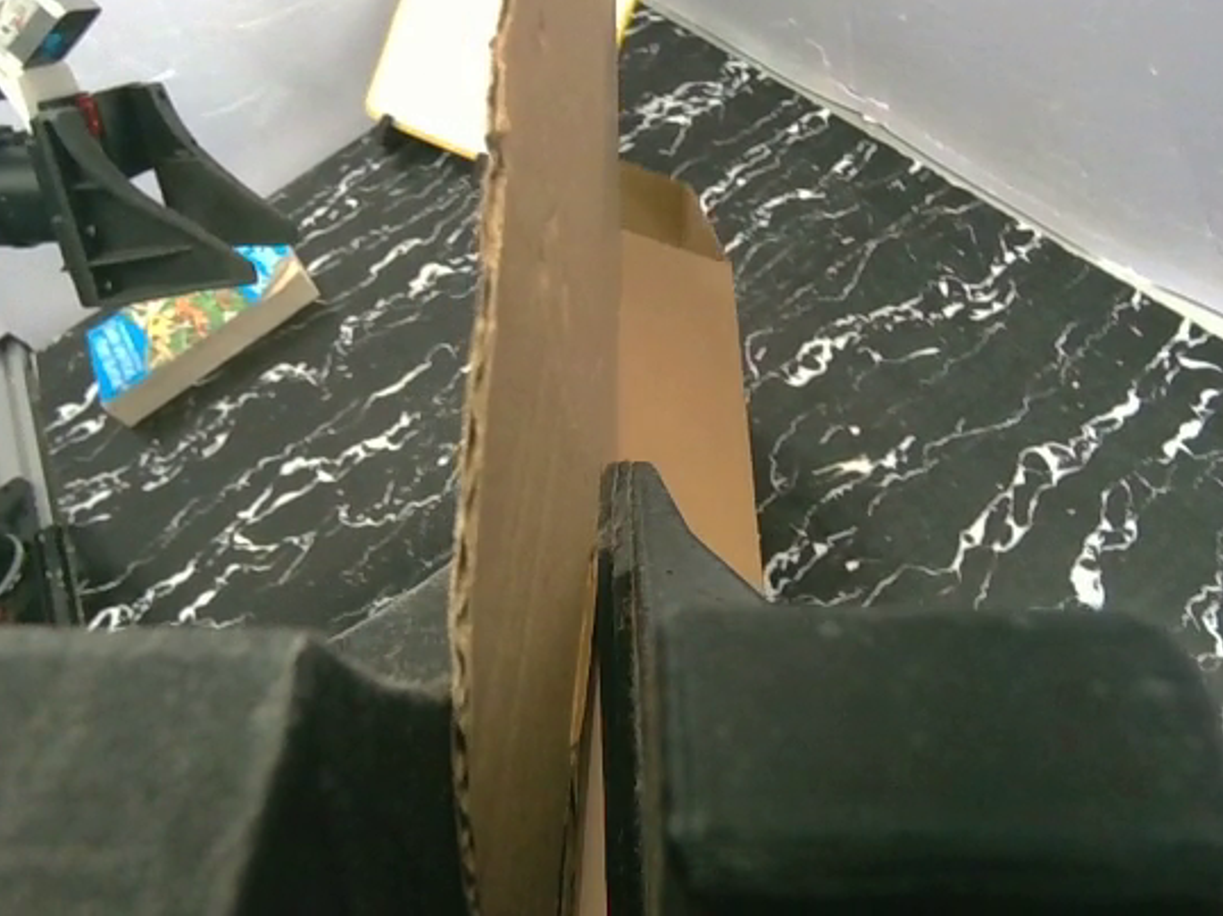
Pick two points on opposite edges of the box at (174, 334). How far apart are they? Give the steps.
Physical span ≈ 20.0 cm
Opposite edges: (97, 387), (294, 255)
Span in pixels = √((294 - 97)² + (387 - 255)²) = 237 px
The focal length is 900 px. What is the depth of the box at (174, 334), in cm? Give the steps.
Depth = focal length × physical span / span in pixels = 900 × 20.0 / 237 = 75.9 cm
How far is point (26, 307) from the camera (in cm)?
88.6
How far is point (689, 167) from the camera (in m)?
0.75
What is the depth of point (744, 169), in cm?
73.1
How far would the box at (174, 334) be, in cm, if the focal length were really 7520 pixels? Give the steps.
Depth = focal length × physical span / span in pixels = 7520 × 20.0 / 237 = 634.6 cm
